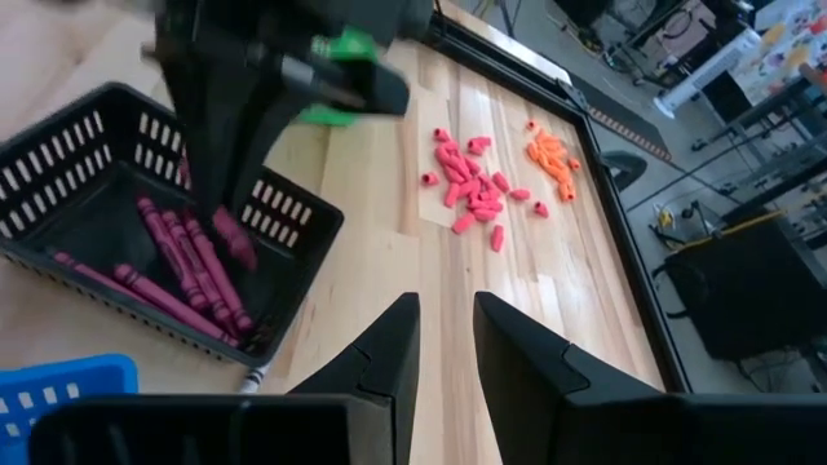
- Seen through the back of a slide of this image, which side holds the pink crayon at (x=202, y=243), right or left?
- right
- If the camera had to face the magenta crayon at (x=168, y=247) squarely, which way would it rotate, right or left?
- left
